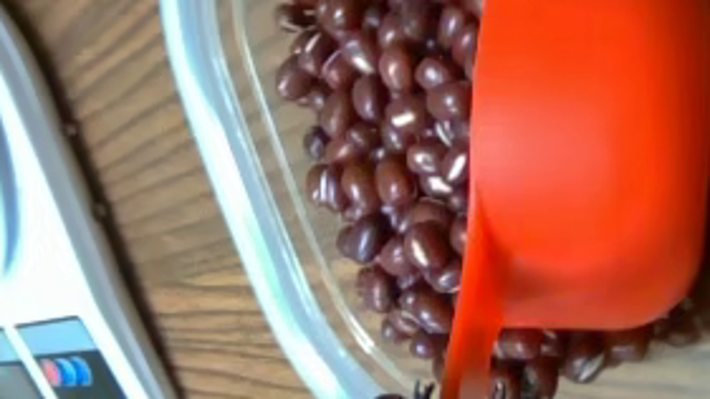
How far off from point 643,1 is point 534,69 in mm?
16

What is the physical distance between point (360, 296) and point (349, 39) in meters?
0.045

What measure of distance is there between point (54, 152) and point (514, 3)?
0.836ft

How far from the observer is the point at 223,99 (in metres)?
0.143

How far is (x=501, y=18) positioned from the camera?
0.315 feet

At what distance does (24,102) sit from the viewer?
0.313 meters

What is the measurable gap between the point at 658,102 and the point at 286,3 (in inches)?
2.77

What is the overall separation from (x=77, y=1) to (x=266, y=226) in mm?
189

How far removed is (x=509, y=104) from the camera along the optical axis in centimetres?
9.4

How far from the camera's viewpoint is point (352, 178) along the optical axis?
0.136 m

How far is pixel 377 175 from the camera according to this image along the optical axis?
13.4 cm

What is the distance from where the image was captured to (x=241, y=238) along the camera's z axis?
147 mm

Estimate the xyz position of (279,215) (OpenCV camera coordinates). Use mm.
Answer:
(-13, 3, 147)

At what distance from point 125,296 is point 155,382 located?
1.36 inches

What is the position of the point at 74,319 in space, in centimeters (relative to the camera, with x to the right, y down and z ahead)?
(-10.4, 4.4, 33.1)

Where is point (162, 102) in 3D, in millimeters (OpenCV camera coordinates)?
(-63, -33, 284)

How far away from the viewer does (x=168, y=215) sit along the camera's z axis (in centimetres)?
30.6

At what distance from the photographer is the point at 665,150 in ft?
0.305
